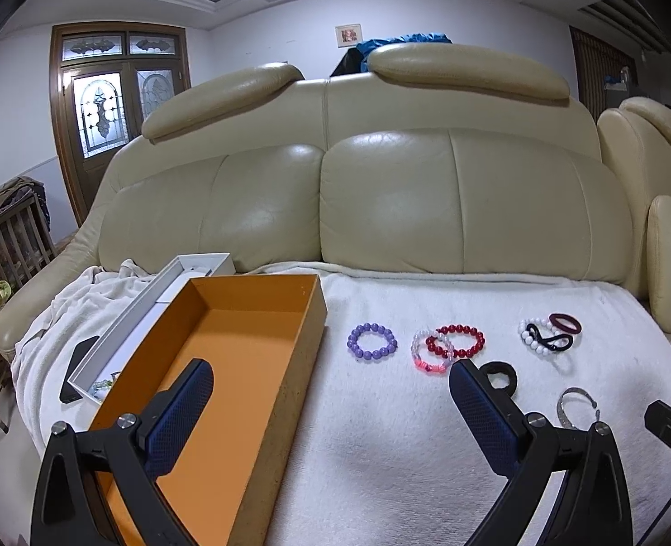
the depth at the point at [370, 64]? (in millimetres) Number only.
521
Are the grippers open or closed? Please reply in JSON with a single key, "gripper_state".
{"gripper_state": "open"}
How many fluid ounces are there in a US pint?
There are 16 US fluid ounces in a US pint.
what is distance of the point at [410, 408] to the camera
(in millimetres) Number only.
230
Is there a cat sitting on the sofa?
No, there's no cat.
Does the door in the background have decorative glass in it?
Yes, the door has decorative glass panels.
